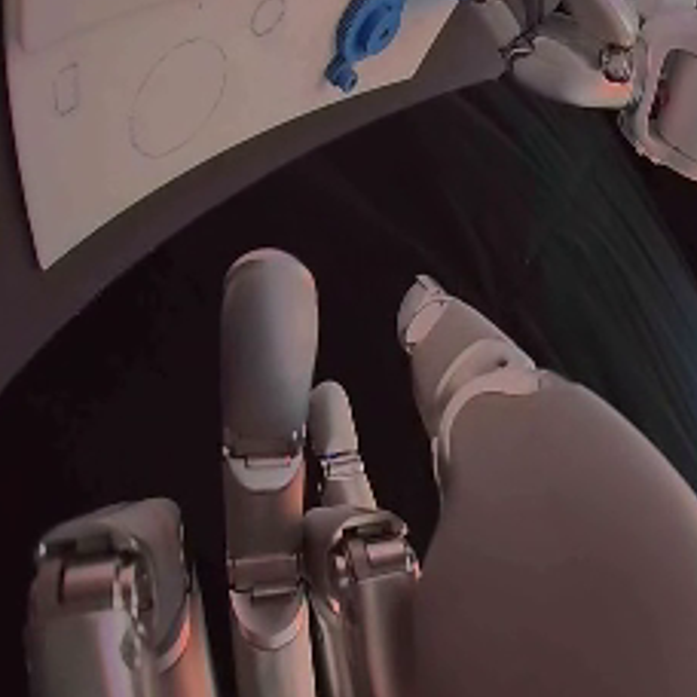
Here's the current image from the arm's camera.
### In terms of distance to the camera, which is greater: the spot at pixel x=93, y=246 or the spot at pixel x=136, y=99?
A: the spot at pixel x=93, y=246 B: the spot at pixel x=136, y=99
A

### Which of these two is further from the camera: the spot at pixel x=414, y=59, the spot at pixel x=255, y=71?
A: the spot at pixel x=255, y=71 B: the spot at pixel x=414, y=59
B

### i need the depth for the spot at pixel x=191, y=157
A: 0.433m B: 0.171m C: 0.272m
C

